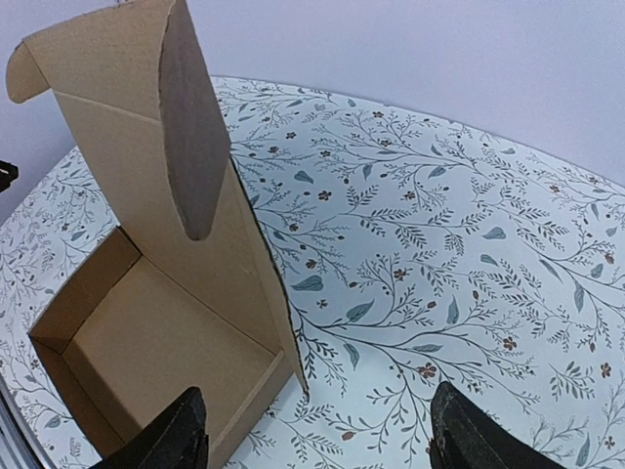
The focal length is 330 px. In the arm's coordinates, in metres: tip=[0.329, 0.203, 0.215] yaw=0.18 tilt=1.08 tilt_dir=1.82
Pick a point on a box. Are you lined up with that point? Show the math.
Box: at (177, 305)
Where the gripper would land if it went straight down: (347, 432)
Gap right in the picture ≈ -0.184 m
Gap up in the picture ≈ 0.134 m
Picture right, in the arm's axes = (cos(yaw), sin(yaw)) = (cos(0.18), sin(0.18)) = (0.984, 0.179)
Picture up, in the arm's axes = (-sin(yaw), cos(yaw)) = (-0.179, 0.984)
Move = gap right · picture right + gap up · picture up = -0.184 · (0.984, 0.179) + 0.134 · (-0.179, 0.984) = (-0.205, 0.099) m
New position = tip + move = (0.329, 0.203) + (-0.205, 0.099) = (0.124, 0.302) m
Length of the move = √((-0.205)² + 0.099²) = 0.228 m
Lined up (within 0.02 m)? 0.228 ≥ 0.02, so no
